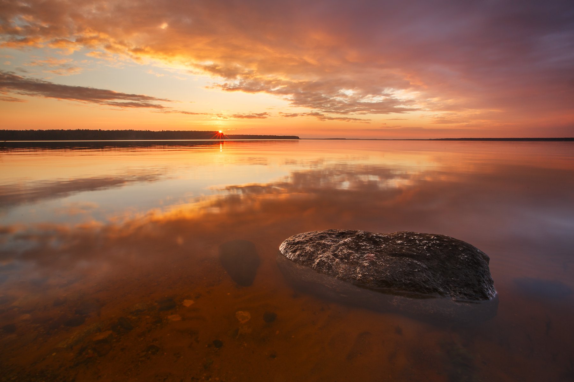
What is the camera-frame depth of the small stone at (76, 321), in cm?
328.1
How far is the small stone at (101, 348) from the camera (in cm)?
289.1
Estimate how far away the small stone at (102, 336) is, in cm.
305.9
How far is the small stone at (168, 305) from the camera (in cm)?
366.8
